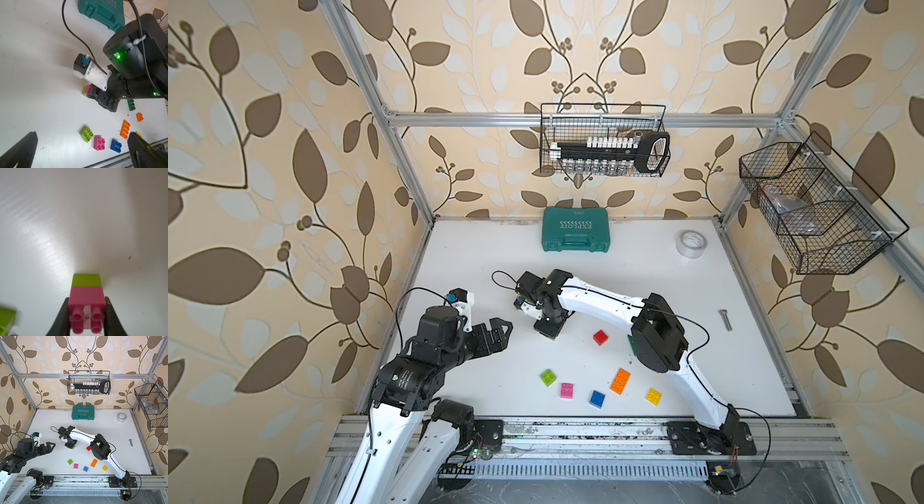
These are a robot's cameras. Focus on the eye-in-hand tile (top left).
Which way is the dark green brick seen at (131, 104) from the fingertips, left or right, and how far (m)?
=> Just about 0.230 m to the right.
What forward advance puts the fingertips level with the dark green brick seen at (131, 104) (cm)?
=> 28.4 cm along the approach axis.
